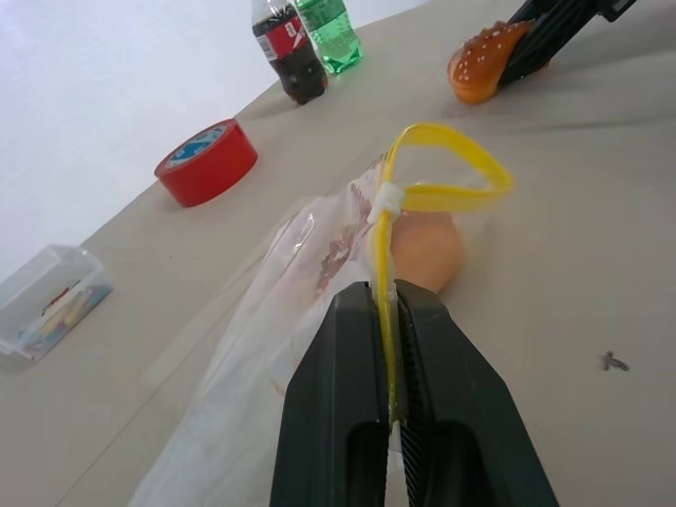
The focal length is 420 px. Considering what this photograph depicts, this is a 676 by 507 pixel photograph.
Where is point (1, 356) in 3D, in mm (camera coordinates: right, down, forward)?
(-324, 95, 396)

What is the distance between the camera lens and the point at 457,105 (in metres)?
0.34

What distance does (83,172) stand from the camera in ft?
2.17

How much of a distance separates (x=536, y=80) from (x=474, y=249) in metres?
0.18

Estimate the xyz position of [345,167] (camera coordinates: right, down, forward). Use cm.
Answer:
(0.7, -7.6, 35.4)

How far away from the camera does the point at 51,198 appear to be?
0.65 meters

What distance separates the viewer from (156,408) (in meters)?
0.23

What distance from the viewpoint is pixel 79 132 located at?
643 millimetres

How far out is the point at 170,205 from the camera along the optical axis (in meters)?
0.51

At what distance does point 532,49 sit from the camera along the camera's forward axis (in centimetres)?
29.1

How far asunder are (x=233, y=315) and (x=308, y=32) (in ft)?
1.58

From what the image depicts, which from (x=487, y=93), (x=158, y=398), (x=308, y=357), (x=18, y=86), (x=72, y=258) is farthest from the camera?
(x=18, y=86)

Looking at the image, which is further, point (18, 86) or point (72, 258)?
point (18, 86)

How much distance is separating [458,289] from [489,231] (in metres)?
0.04

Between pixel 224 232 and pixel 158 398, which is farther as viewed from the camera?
pixel 224 232

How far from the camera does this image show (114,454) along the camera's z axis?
0.22 meters

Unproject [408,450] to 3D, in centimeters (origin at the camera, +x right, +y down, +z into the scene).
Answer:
(1.2, 3.2, 6.9)

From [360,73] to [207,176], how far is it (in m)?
0.25

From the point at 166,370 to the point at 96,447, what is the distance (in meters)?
0.05

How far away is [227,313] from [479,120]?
22.5 cm

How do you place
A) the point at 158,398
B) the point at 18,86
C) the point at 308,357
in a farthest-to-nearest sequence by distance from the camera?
the point at 18,86, the point at 158,398, the point at 308,357

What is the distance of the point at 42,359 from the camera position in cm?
35.2

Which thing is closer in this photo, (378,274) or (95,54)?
(378,274)
